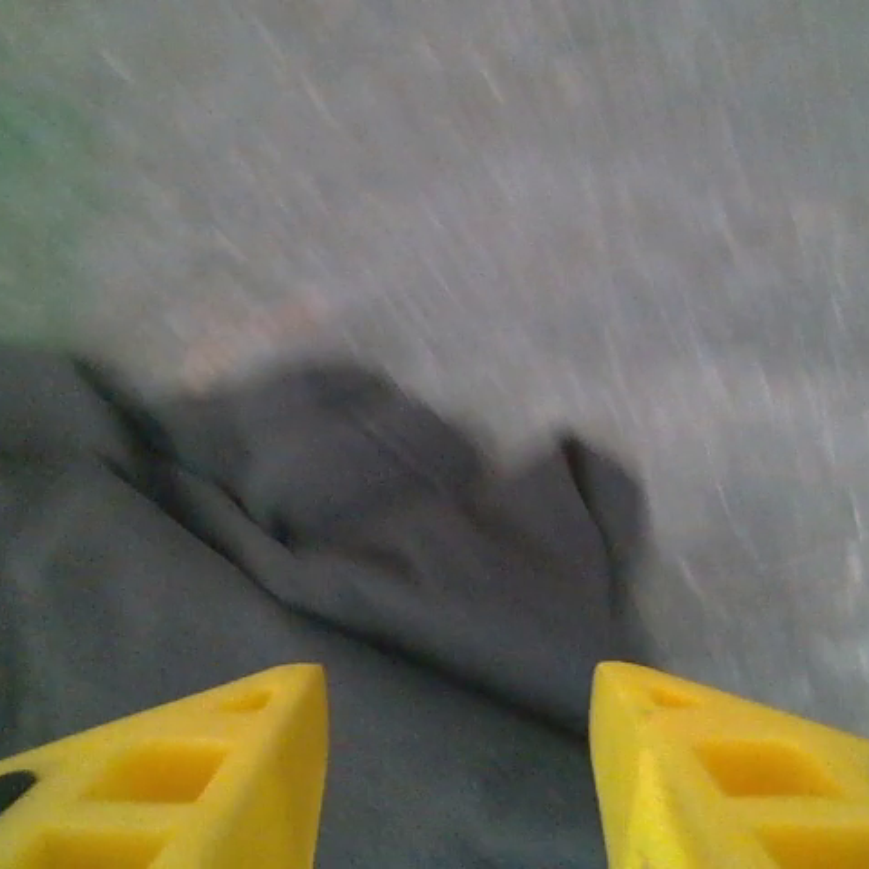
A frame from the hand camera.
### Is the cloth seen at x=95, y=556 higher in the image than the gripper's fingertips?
Yes.

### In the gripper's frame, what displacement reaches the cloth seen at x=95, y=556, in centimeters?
You'd move 15 cm to the left, 10 cm down and 17 cm forward.

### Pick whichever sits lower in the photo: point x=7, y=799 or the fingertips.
Point x=7, y=799 is lower in the photo.

